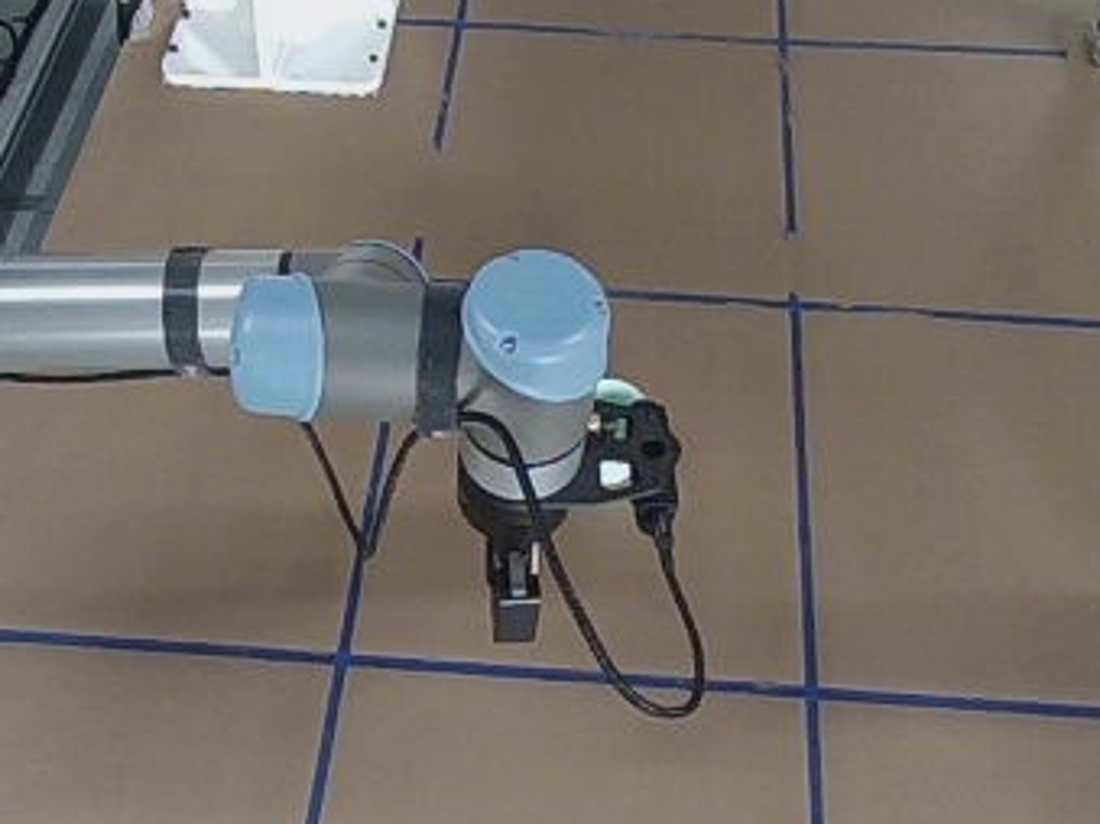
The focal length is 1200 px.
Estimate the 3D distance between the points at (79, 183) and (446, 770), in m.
0.775
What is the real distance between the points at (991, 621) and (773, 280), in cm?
40.4
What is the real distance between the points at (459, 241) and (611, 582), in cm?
41.8
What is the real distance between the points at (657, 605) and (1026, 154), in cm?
69.8
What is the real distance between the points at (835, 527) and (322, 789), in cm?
49.8
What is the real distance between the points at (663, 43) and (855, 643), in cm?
76.8
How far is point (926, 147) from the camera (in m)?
1.373
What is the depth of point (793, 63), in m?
1.449
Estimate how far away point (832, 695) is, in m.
1.005
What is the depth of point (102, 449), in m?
1.143
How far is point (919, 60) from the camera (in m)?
1.452
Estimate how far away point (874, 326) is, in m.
1.226
